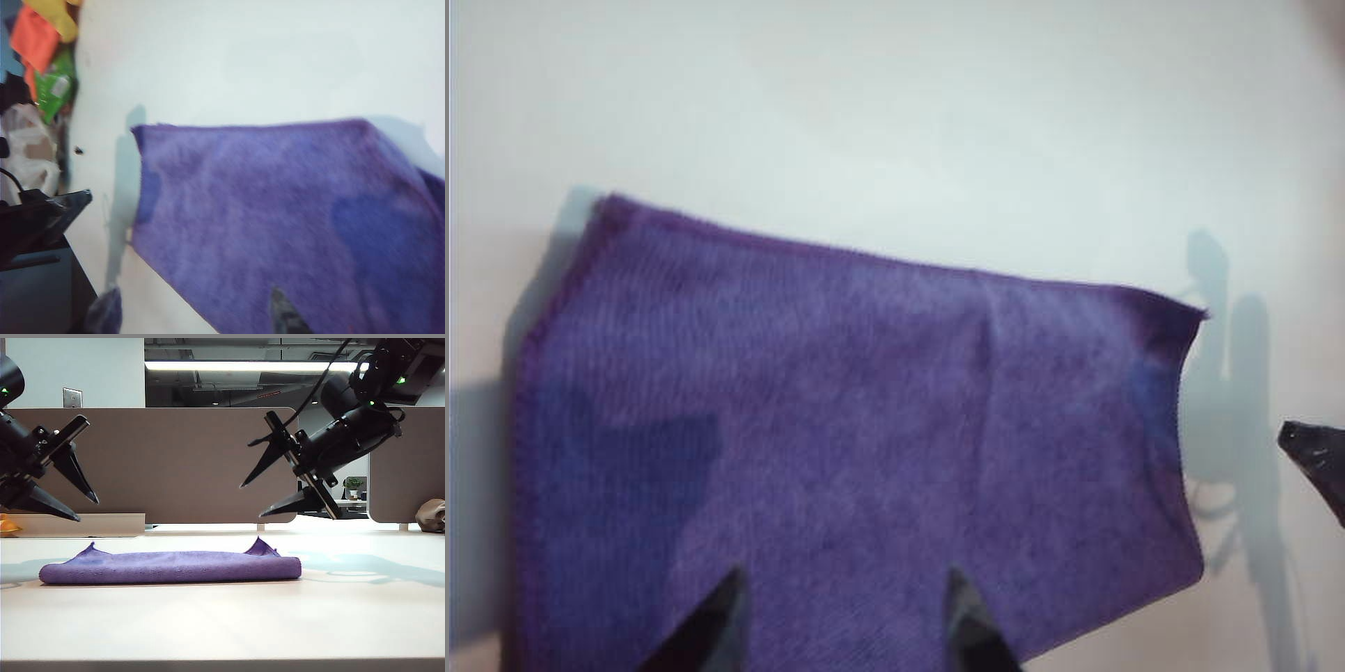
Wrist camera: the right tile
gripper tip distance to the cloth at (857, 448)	10.4 centimetres
